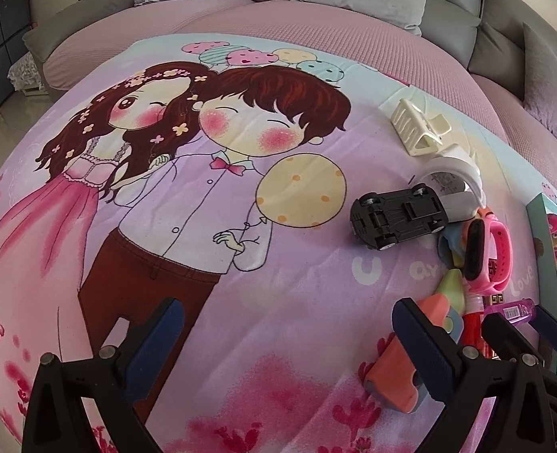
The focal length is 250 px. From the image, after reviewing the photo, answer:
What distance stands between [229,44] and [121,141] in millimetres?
218

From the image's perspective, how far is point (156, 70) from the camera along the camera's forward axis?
8.86 inches

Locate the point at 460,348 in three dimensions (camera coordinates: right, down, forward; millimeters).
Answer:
(64, 43, 62)

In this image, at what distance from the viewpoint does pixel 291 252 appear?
0.147 meters

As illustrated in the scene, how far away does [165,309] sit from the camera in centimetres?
9.4

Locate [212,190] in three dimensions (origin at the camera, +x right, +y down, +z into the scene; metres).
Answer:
(-0.045, -0.024, 0.163)

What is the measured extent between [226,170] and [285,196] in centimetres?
4.7

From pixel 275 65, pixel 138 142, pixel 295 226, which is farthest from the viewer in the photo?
pixel 275 65

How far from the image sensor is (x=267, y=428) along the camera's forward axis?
9.5 cm

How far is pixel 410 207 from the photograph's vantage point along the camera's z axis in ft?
0.467

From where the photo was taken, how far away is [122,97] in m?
0.200

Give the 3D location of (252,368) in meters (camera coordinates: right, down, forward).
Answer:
(-0.014, 0.073, 0.112)

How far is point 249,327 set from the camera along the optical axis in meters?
0.122

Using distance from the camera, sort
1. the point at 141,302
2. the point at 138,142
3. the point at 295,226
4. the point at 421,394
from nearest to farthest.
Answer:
the point at 421,394 < the point at 141,302 < the point at 295,226 < the point at 138,142

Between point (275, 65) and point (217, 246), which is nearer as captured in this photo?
point (217, 246)

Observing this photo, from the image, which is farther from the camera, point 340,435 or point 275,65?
point 275,65

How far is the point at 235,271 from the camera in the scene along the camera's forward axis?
13.7 cm

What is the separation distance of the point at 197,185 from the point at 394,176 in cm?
15.2

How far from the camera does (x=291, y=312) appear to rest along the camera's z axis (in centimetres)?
12.9

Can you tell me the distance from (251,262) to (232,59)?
0.249 metres

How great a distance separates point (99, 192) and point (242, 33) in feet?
1.246

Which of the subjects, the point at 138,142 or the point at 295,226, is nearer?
the point at 295,226

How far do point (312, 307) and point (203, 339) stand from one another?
62mm
